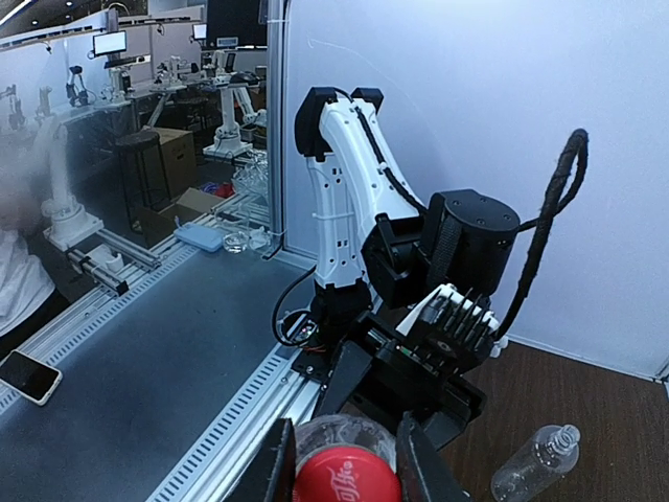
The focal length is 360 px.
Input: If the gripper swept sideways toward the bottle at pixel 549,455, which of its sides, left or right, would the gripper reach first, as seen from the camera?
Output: left
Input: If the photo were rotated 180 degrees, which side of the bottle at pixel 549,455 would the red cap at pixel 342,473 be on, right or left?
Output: right
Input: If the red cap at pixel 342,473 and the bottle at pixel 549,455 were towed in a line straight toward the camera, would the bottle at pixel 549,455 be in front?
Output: no
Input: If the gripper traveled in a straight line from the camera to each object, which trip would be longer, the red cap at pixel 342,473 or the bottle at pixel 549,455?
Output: the bottle
